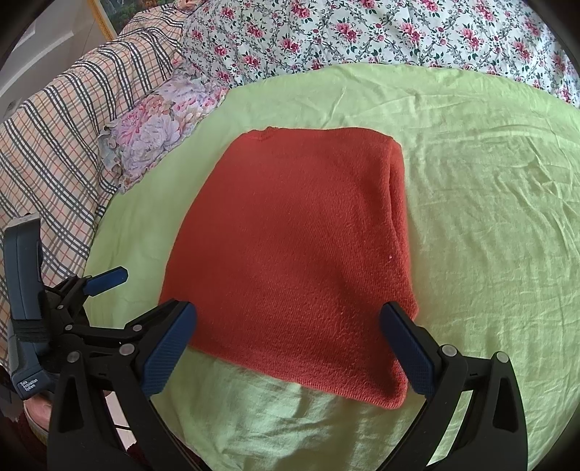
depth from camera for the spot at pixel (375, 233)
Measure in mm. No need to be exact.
164mm.
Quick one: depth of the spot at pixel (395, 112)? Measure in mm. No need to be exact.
302mm.
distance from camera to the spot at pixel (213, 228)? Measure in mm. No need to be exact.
220mm.
